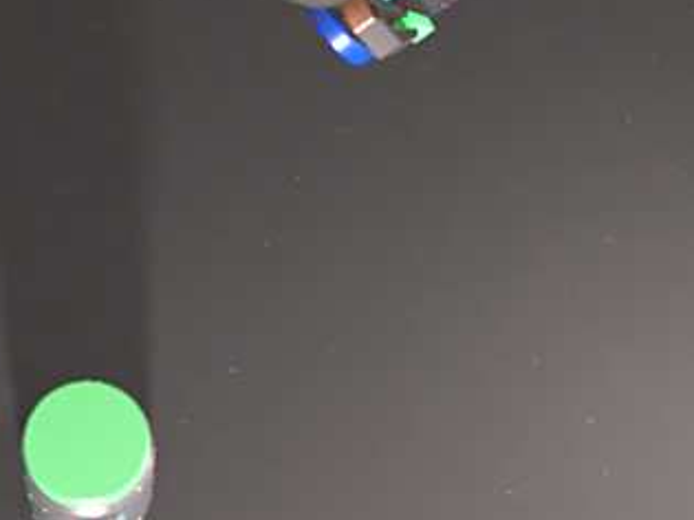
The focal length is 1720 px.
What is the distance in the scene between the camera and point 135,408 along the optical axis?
43.76 inches

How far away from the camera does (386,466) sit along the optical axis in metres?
1.252

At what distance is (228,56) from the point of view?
135.5 cm

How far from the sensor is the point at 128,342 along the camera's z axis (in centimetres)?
126.1

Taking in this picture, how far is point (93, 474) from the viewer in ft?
3.584

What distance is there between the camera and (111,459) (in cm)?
109.8
